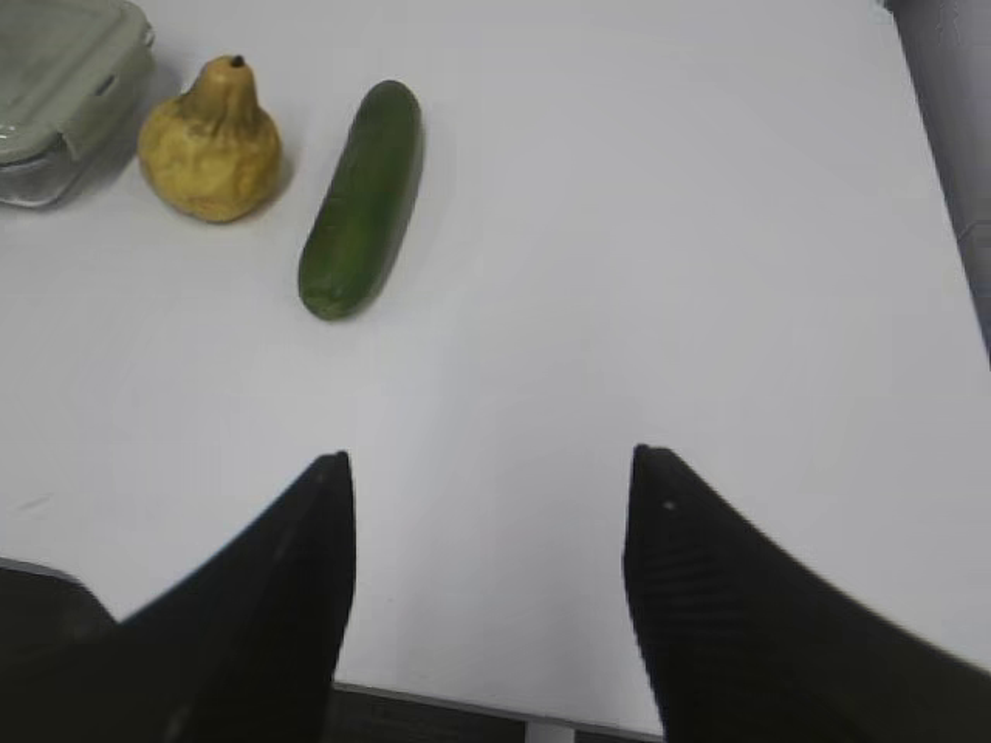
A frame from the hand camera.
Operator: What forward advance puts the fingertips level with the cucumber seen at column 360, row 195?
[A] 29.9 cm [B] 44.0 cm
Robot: A
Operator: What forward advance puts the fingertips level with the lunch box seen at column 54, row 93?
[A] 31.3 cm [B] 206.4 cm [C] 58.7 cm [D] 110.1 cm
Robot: A
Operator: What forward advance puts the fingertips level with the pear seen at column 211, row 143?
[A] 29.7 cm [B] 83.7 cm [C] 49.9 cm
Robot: A
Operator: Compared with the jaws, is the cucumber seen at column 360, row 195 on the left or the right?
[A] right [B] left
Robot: B
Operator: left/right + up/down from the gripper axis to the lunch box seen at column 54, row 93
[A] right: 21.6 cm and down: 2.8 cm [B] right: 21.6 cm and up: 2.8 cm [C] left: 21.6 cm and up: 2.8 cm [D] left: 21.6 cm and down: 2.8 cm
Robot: C
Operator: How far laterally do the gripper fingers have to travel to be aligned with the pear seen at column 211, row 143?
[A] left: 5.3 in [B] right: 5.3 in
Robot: A
